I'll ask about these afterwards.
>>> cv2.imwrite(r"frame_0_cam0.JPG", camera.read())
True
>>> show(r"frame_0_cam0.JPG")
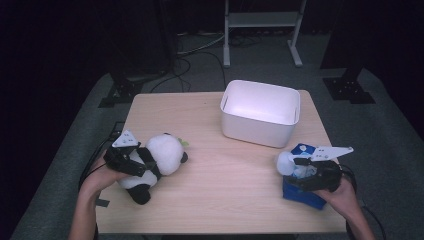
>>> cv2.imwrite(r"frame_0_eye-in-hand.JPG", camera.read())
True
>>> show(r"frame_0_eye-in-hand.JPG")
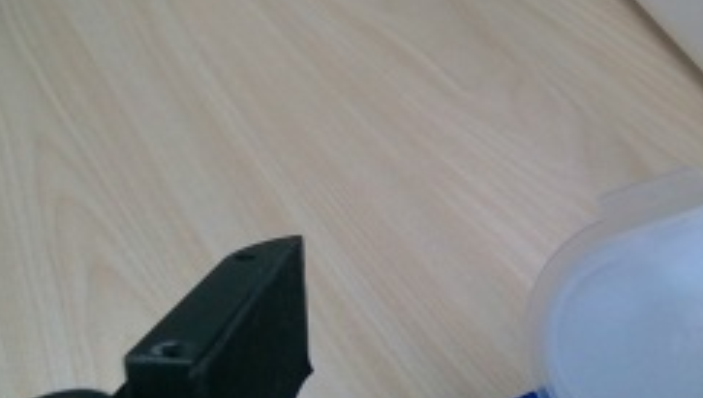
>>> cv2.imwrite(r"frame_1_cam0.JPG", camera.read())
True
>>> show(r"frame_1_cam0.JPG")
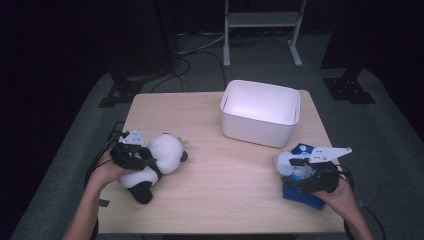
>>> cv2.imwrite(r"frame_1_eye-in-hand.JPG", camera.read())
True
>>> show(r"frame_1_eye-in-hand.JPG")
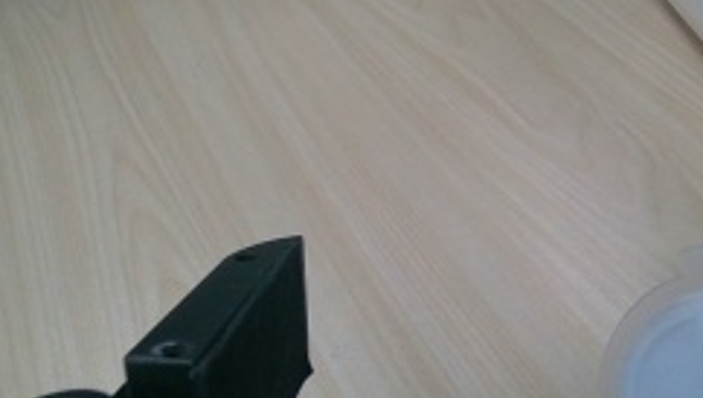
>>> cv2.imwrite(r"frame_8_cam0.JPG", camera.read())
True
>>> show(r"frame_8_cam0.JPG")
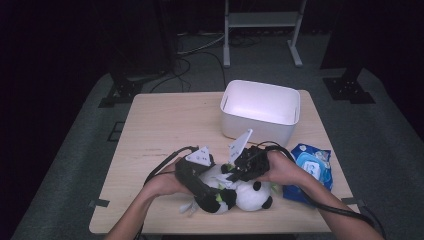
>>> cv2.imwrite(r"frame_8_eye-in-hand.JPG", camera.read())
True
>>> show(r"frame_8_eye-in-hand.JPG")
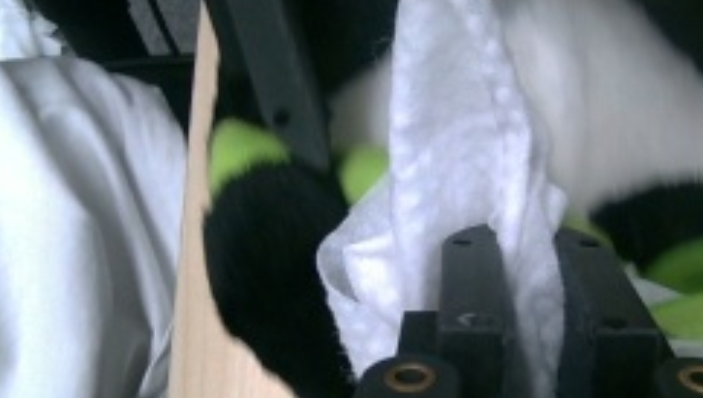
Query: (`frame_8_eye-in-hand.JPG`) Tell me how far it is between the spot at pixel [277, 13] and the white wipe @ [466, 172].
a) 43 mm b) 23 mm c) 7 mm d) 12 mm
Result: a
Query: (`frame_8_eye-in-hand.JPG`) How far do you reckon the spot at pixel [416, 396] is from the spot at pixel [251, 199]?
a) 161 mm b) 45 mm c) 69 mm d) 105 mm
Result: c
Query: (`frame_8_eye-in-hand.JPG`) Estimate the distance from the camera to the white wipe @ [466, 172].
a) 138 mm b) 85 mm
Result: b
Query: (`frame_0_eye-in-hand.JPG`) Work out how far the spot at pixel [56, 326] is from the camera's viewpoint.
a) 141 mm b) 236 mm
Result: b
